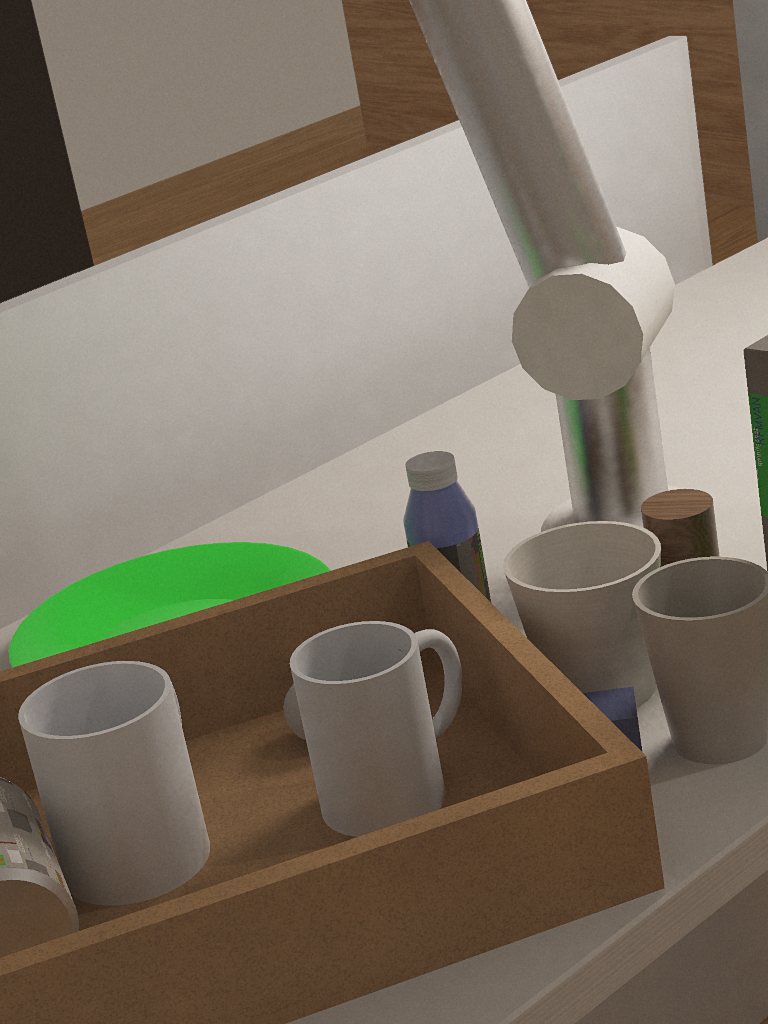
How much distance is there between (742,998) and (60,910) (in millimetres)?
1432

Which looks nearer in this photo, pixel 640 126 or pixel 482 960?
pixel 482 960

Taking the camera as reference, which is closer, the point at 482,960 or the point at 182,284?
the point at 482,960

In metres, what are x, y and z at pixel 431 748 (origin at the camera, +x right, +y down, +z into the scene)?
(0.025, 0.125, 1.097)

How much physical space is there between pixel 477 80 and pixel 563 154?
0.220 ft

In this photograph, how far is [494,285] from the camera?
180.9 cm

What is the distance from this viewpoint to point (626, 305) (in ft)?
4.006

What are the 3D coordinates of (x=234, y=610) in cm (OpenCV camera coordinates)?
(-8.7, 5.7, 120.7)

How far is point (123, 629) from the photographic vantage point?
137.7 centimetres

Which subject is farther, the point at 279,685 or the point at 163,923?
the point at 279,685

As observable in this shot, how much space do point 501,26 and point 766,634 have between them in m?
0.384

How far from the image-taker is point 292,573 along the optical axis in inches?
54.34

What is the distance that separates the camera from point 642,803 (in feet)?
3.252

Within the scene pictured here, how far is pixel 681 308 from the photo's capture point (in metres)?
1.781

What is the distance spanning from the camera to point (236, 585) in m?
1.399

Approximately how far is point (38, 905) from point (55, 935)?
19 millimetres

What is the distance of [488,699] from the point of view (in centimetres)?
116.9
